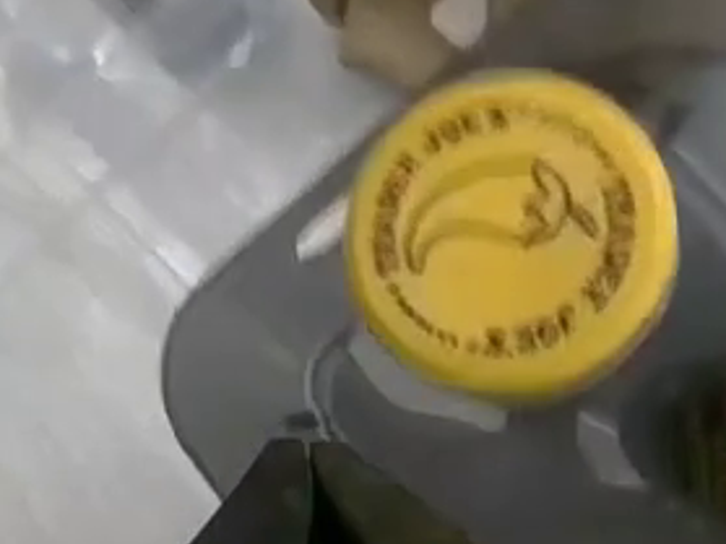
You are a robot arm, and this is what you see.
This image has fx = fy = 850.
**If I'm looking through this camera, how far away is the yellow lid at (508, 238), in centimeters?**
13 centimeters

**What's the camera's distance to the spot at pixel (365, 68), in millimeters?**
245 millimeters

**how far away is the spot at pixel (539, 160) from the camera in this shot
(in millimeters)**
130 millimeters

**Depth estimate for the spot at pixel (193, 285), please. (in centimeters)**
26 centimeters

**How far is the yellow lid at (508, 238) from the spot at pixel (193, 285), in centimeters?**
15 centimeters

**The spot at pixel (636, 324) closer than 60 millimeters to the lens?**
no

